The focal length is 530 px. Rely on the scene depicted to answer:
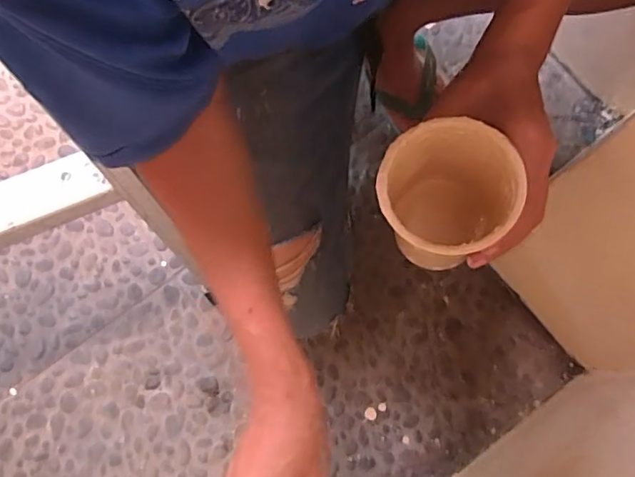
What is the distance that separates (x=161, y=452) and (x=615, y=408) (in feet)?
1.66

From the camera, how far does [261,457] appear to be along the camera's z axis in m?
0.38

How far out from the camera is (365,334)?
0.68m

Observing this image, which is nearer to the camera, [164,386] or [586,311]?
[586,311]

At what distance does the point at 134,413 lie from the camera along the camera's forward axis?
66.6cm

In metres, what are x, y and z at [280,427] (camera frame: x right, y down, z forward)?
(-0.026, 0.135, 0.382)

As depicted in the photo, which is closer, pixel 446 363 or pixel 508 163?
pixel 508 163

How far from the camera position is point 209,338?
69.6 centimetres

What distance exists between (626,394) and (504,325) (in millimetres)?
179

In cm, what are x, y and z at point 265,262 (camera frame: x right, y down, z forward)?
(-4.0, 1.8, 40.7)

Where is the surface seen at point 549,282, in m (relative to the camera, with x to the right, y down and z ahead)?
(0.250, 0.047, 0.577)

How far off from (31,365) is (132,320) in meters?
0.14

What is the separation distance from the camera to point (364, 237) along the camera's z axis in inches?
27.83

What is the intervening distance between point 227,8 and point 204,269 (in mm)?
187

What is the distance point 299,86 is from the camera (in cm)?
51.0

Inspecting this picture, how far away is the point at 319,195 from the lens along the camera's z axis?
1.806 feet

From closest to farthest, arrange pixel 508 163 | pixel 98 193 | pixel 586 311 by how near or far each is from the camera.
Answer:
pixel 508 163, pixel 98 193, pixel 586 311

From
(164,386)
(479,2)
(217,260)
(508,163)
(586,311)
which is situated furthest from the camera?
(164,386)

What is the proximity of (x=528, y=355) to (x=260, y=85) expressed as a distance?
1.487 ft

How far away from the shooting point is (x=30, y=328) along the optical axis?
692 millimetres

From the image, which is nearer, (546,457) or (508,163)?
(508,163)

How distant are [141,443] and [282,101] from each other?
17.68 inches

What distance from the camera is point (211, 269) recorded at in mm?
393
